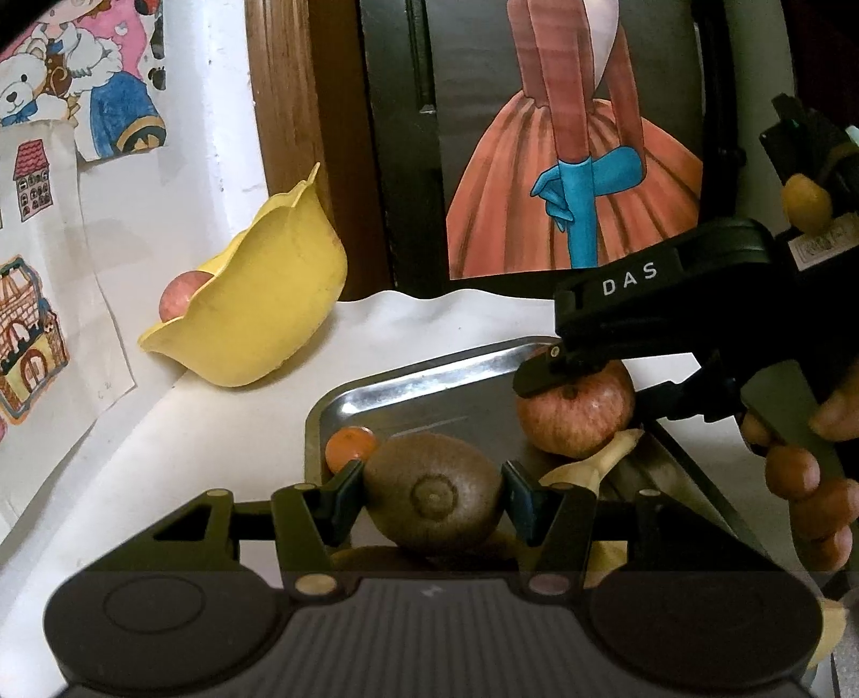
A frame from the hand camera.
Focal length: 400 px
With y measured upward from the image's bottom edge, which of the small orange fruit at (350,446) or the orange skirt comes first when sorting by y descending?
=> The orange skirt
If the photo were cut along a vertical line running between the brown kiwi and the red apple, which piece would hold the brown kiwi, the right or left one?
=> Left
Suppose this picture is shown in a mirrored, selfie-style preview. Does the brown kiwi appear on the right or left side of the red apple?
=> Right
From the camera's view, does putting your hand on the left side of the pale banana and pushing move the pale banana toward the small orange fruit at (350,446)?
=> No
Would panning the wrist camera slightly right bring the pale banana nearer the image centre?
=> Yes
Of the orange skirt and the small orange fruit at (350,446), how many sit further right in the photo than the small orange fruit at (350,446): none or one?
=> One
